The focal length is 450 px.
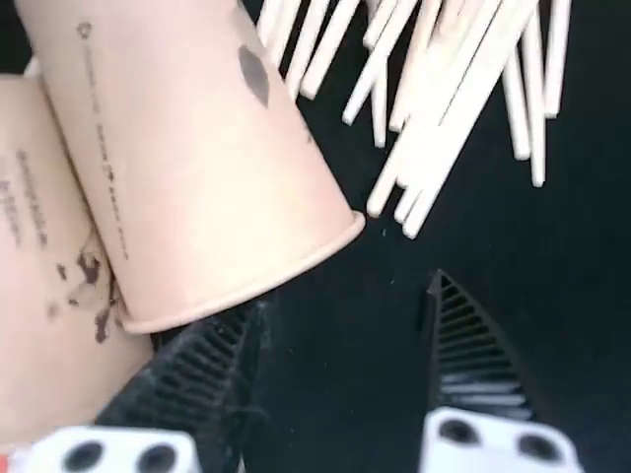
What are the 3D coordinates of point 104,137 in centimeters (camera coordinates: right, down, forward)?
(-5.0, -2.2, 10.8)

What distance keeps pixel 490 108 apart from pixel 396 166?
4.0 cm

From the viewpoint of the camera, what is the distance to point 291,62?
5.96 inches

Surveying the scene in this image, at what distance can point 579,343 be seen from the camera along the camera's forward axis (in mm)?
200

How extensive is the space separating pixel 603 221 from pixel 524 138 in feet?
0.174

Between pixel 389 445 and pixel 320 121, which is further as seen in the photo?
pixel 389 445

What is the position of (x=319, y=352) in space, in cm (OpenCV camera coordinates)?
(0.4, 5.1, 18.6)

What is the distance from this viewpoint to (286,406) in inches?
7.55

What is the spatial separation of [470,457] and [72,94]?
0.114 m

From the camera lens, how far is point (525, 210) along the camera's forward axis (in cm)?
17.9

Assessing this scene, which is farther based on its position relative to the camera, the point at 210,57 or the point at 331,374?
the point at 331,374

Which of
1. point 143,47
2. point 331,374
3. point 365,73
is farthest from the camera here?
point 331,374

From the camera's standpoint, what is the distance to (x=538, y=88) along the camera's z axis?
6.43 inches

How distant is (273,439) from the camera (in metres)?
0.196

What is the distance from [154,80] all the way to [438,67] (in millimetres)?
97

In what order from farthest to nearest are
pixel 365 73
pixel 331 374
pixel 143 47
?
pixel 331 374 → pixel 365 73 → pixel 143 47

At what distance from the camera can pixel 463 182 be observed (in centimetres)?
17.3

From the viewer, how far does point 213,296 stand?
110 millimetres

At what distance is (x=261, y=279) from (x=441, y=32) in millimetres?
104

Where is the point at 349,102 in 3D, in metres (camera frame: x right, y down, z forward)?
(0.014, -0.044, 0.157)

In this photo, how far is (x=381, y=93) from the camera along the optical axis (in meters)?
0.157

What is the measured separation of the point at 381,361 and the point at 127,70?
146mm

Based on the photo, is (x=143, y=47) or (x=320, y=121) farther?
(x=320, y=121)
